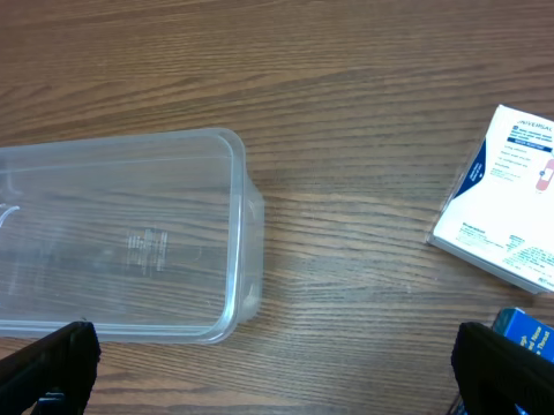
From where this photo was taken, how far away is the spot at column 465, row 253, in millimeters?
254 mm
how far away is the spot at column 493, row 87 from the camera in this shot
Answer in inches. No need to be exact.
12 in
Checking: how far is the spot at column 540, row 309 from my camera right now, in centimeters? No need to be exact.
26 cm
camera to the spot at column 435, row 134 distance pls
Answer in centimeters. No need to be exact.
31 cm
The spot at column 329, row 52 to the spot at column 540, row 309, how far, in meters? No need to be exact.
0.27 m
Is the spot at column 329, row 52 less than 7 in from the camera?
no
